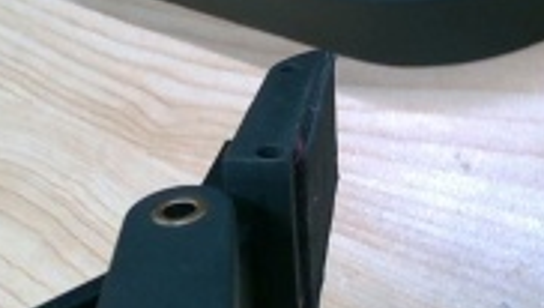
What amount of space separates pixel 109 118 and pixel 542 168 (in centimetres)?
15.1

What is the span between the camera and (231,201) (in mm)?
75

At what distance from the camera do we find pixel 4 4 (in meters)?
0.320

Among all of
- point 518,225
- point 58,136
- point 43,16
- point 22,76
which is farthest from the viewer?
point 43,16

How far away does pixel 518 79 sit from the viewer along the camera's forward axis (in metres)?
0.182

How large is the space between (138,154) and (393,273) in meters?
0.100

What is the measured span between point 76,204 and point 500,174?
13.5 cm

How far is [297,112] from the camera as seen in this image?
0.085m

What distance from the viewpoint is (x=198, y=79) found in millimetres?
237

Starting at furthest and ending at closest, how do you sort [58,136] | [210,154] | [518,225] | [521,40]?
[58,136], [210,154], [521,40], [518,225]

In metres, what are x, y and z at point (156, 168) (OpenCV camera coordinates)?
(-0.035, 0.004, 0.221)

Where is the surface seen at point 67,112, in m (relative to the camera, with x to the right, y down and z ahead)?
(-0.073, -0.016, 0.255)

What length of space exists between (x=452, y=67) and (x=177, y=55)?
0.348 feet

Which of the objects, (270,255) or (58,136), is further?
(58,136)

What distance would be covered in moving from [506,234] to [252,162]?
10.6 cm

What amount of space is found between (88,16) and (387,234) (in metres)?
0.175

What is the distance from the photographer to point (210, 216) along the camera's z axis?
0.072 m

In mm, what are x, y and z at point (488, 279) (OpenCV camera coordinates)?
(53, 31, 156)

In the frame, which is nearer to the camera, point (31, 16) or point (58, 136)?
point (58, 136)

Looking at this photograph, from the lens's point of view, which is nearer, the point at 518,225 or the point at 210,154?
the point at 518,225

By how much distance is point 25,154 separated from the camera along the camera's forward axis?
9.84 inches

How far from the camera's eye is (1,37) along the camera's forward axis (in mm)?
304

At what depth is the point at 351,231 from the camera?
0.586 feet
